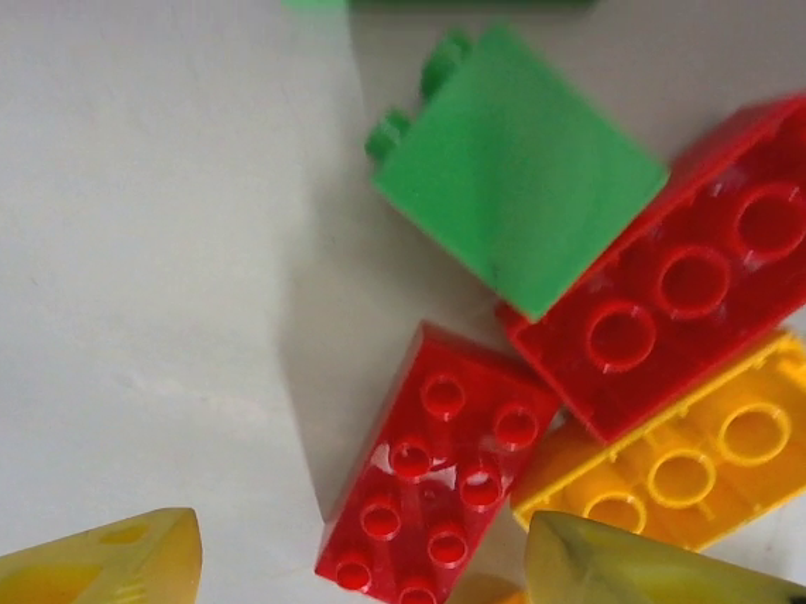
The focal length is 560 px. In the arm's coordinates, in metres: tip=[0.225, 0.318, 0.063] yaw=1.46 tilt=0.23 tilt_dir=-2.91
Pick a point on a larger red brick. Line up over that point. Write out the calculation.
Larger red brick: pixel (698, 305)
Going straight down, the gripper lands at: (374, 461)
Gap right in the image ≈ 0.060 m
Gap up in the image ≈ 0.036 m
Image right, in the arm's axes = (cos(yaw), sin(yaw)) = (cos(1.46), sin(1.46)) = (0.111, 0.994)
Image up, in the arm's axes = (-sin(yaw), cos(yaw)) = (-0.994, 0.111)
Move = gap right × image right + gap up × image up = 0.060 × (0.111, 0.994) + 0.036 × (-0.994, 0.111) = (-0.029, 0.064) m
New position = tip + move = (0.225, 0.318) + (-0.029, 0.064) = (0.196, 0.382) m
Length of the move = √((-0.029)² + 0.064²) = 0.070 m
Lined up already (within 0.02 m)? 0.070 ≥ 0.02, so no
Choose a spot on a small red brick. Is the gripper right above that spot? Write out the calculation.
Small red brick: pixel (432, 472)
Going straight down, the gripper lands at: (374, 461)
Gap right in the image ≈ 0.012 m
Gap up in the image ≈ -0.002 m
Image right, in the arm's axes = (cos(yaw), sin(yaw)) = (cos(1.46), sin(1.46)) = (0.111, 0.994)
Image up, in the arm's axes = (-sin(yaw), cos(yaw)) = (-0.994, 0.111)
Move = gap right × image right + gap up × image up = 0.012 × (0.111, 0.994) + (-0.002) × (-0.994, 0.111) = (0.003, 0.012) m
New position = tip + move = (0.225, 0.318) + (0.003, 0.012) = (0.228, 0.330) m
Length of the move = √(0.003² + 0.012²) = 0.012 m
Lined up (within 0.02 m)? 0.012 < 0.02, so yes
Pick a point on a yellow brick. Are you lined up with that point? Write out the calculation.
Yellow brick: pixel (679, 472)
Going straight down, the gripper lands at: (374, 461)
Gap right in the image ≈ 0.063 m
Gap up in the image ≈ 0.000 m
Image right, in the arm's axes = (cos(yaw), sin(yaw)) = (cos(1.46), sin(1.46)) = (0.111, 0.994)
Image up, in the arm's axes = (-sin(yaw), cos(yaw)) = (-0.994, 0.111)
Move = gap right × image right + gap up × image up = 0.063 × (0.111, 0.994) + 0.000 × (-0.994, 0.111) = (0.007, 0.063) m
New position = tip + move = (0.225, 0.318) + (0.007, 0.063) = (0.232, 0.381) m
Length of the move = √(0.007² + 0.063²) = 0.063 m
Lined up (within 0.02 m)? 0.063 ≥ 0.02, so no
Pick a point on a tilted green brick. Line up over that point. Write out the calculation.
Tilted green brick: pixel (524, 164)
Going straight down, the gripper lands at: (374, 461)
Gap right in the image ≈ 0.024 m
Gap up in the image ≈ 0.061 m
Image right, in the arm's axes = (cos(yaw), sin(yaw)) = (cos(1.46), sin(1.46)) = (0.111, 0.994)
Image up, in the arm's axes = (-sin(yaw), cos(yaw)) = (-0.994, 0.111)
Move = gap right × image right + gap up × image up = 0.024 × (0.111, 0.994) + 0.061 × (-0.994, 0.111) = (-0.058, 0.031) m
New position = tip + move = (0.225, 0.318) + (-0.058, 0.031) = (0.167, 0.349) m
Length of the move = √((-0.058)² + 0.031²) = 0.066 m
Lined up already (within 0.02 m)? 0.066 ≥ 0.02, so no
